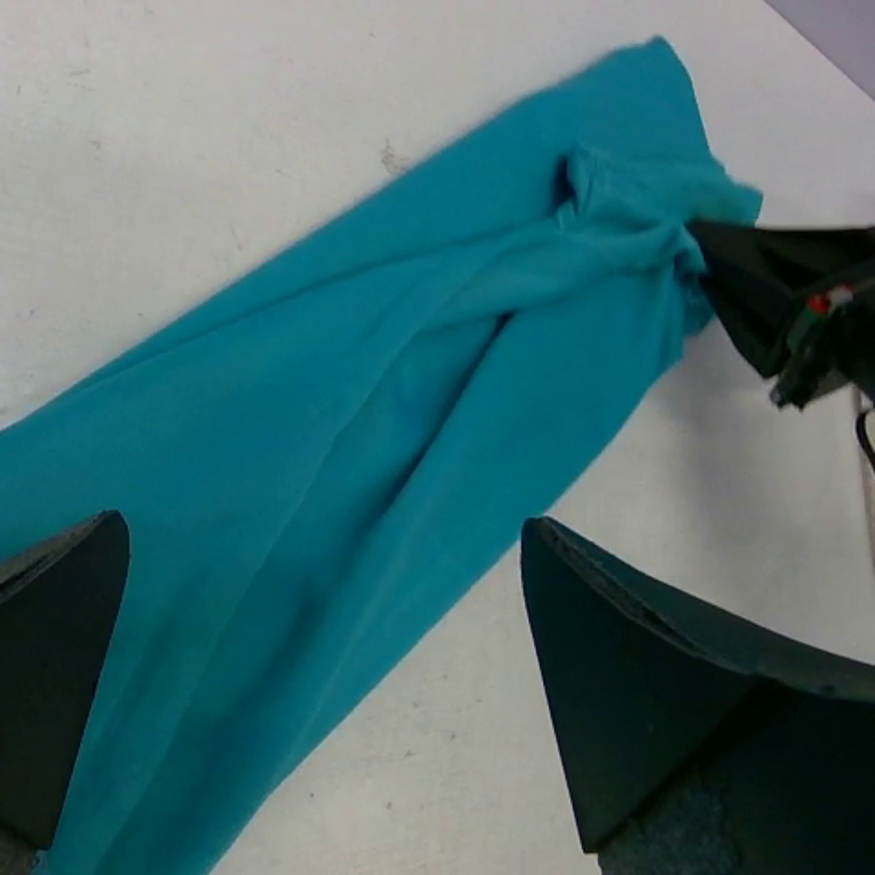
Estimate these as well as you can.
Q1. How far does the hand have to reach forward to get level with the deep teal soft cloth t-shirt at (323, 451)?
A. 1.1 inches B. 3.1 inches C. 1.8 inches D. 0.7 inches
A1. B.

